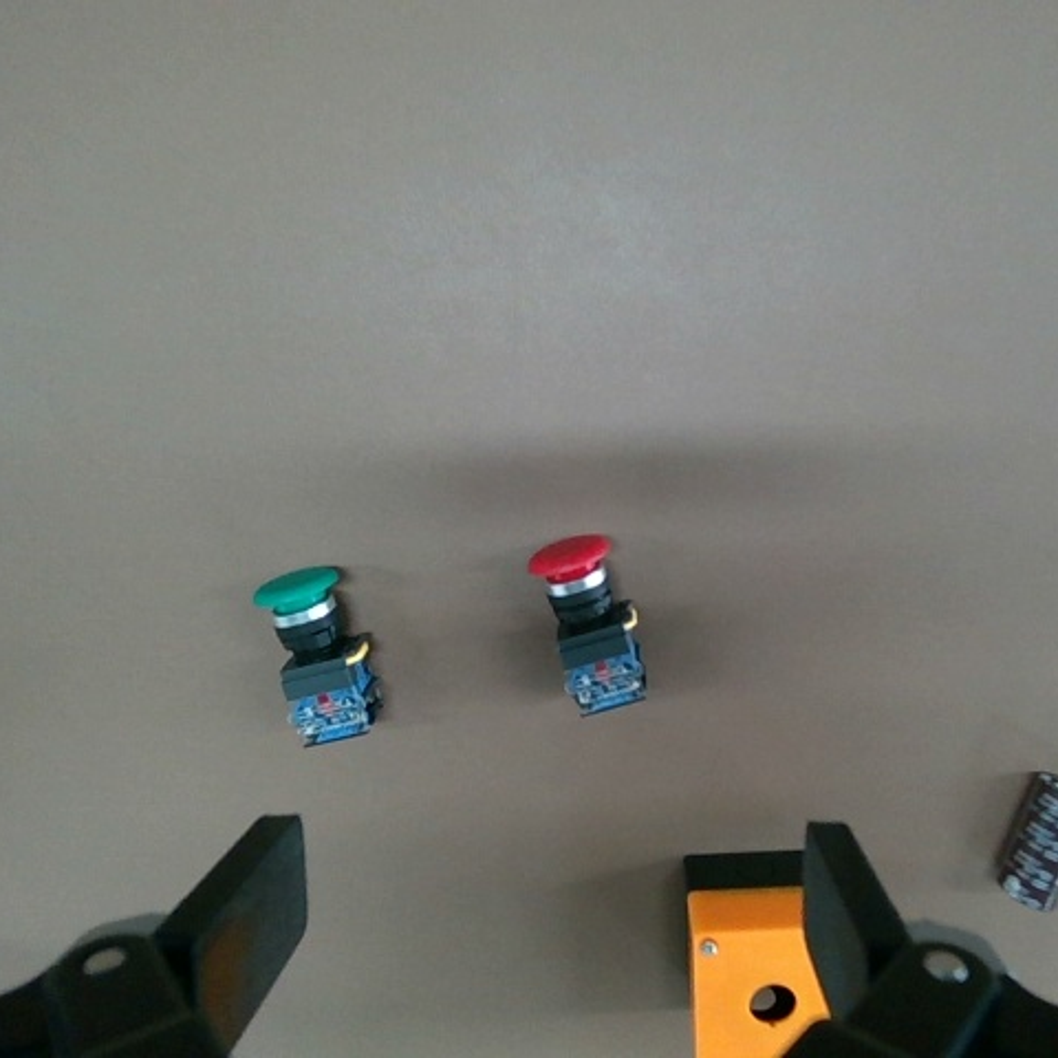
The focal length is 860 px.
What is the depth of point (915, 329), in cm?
38.7
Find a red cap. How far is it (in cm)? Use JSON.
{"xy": [571, 556], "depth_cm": 38.3}
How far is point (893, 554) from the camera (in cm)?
40.9
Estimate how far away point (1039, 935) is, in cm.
45.5
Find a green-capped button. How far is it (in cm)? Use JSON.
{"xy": [300, 589], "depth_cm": 37.9}
